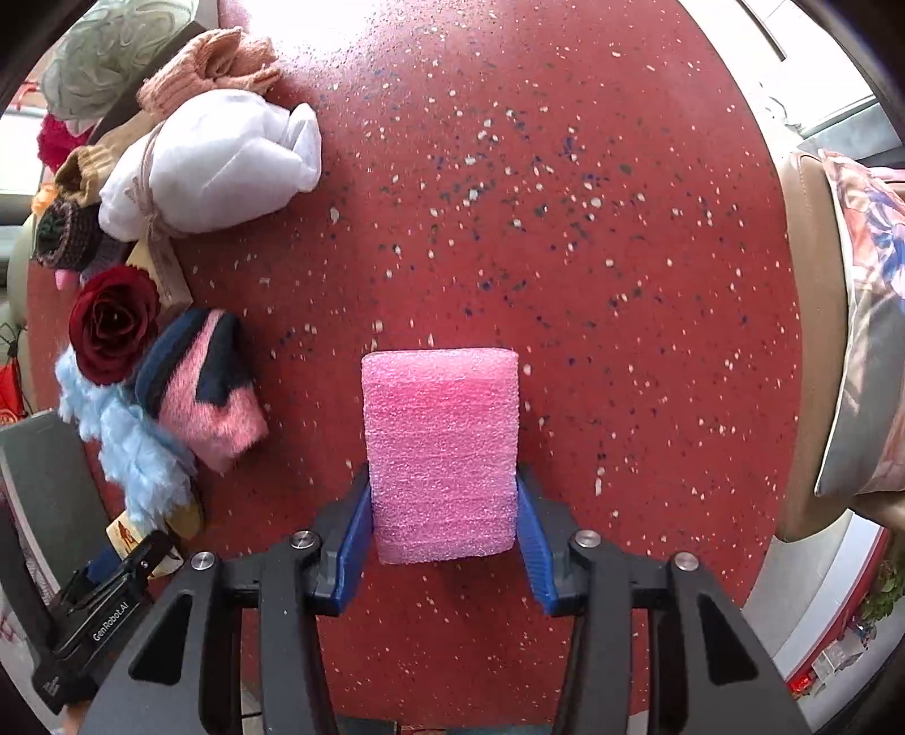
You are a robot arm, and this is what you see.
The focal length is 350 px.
If a divider is placed between the knitted sock at pixel <205, 401> and the pink sponge, on which side of it in the image does the pink sponge end up, right or left?

right

If paper is unrolled rightward across the image from beyond both, which of the knitted sock at pixel <205, 401> or the pink sponge vanishes under it first?

the knitted sock

